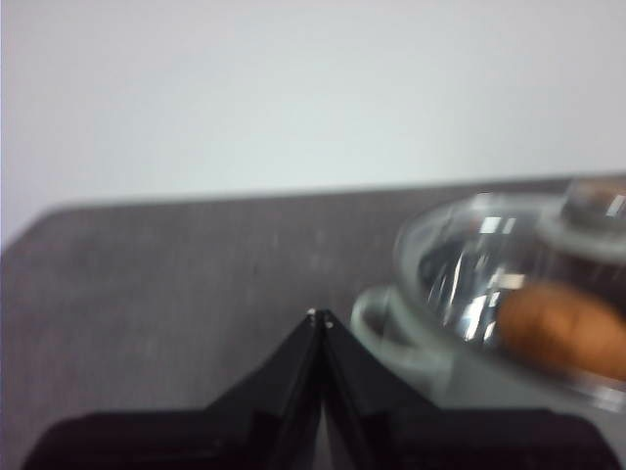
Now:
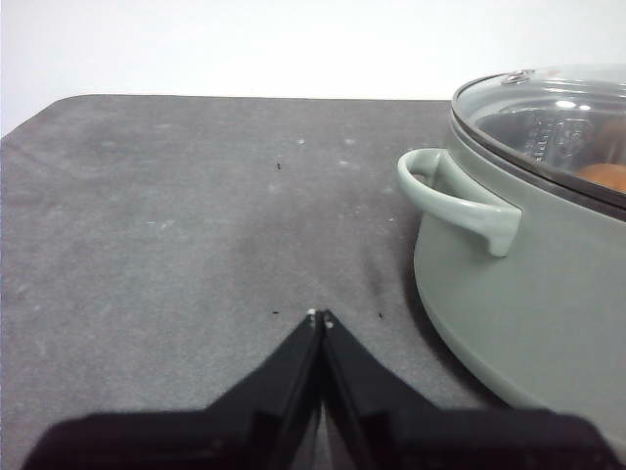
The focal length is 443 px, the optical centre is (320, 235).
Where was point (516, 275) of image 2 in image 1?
hidden
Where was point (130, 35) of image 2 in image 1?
[114, 150]
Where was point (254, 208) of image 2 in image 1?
[233, 317]
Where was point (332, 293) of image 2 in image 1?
hidden
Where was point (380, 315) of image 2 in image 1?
hidden
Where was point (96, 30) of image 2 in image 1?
[81, 148]
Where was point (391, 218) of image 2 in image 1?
hidden
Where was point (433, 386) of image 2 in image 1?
out of view
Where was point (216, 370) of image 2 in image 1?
out of view
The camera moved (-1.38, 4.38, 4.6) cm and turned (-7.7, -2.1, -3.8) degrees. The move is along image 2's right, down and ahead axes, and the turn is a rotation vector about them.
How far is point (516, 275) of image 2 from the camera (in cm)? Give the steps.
Same point in image 1: hidden, so can't triangulate
Depth by eye ≈ 20.2 cm
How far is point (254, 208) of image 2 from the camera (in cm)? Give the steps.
Same point in image 1: (233, 317)
Lens distortion: small
Without the rotation = (233, 317) rotated by (7.7, 2.1, 3.8) degrees = (248, 251)
Shift in y = 251 - 208 = 43 px
Pixels from centre = 251 - 235 = 16 px
Depth = (focal length · move down - pixels from centre · move ahead) / shift = (443 · 4.38 - 16 · 4.6) / 43 = (1940.34 - 73.6) / 43 = 1866.74 / 43 = 43.4 cm
